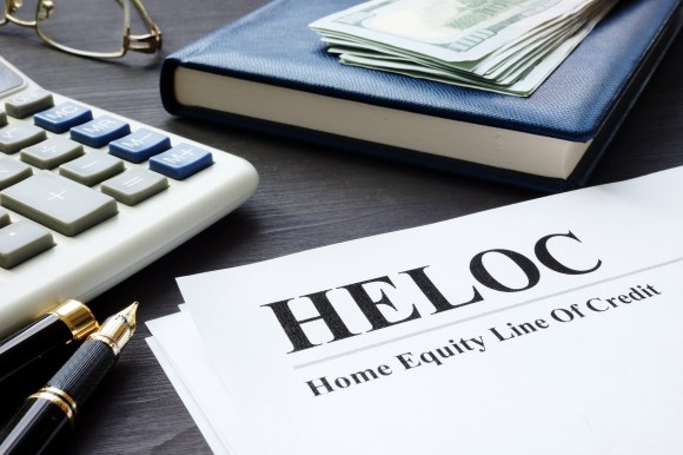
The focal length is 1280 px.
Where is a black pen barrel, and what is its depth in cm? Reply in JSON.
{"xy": [84, 370], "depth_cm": 35.2}
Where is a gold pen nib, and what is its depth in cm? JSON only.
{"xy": [118, 329], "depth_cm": 36.6}
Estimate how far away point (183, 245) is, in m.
0.430
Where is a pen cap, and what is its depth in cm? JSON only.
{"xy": [77, 318], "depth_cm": 36.6}
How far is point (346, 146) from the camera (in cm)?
48.9
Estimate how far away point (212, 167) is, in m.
0.442
